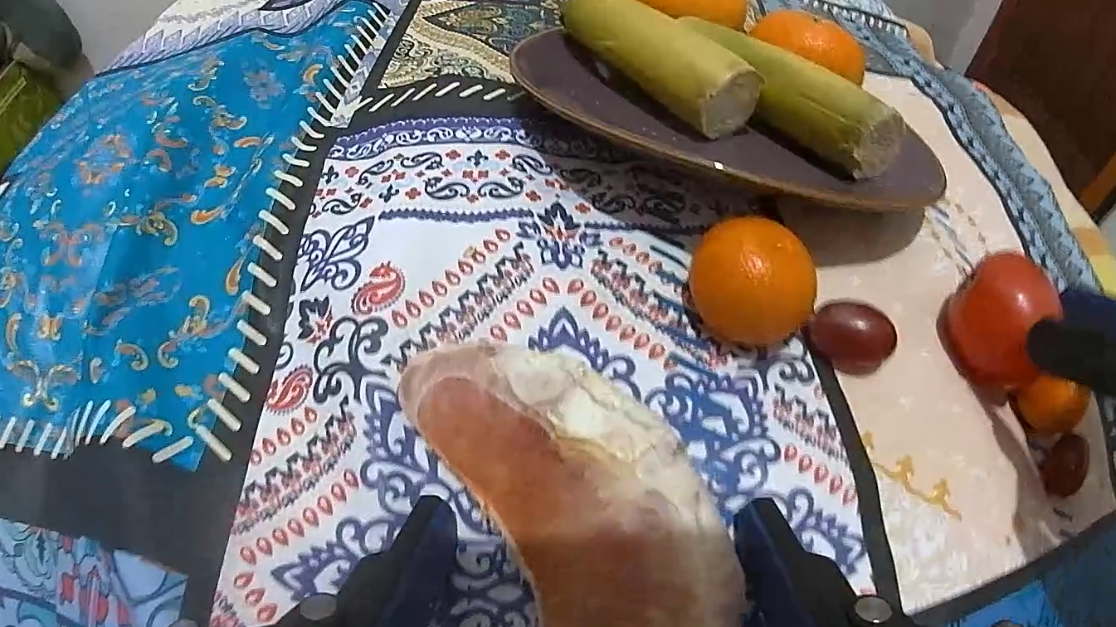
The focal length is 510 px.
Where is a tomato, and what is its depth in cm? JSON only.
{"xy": [994, 314], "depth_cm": 13.2}
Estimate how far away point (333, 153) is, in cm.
16.2
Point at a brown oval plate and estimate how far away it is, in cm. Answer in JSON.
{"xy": [551, 67], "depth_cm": 18.0}
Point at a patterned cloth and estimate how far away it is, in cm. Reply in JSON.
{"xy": [426, 206], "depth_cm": 15.1}
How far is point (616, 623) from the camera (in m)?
0.09
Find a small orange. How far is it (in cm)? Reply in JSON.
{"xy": [749, 276], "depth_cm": 12.7}
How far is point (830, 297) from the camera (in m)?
0.16
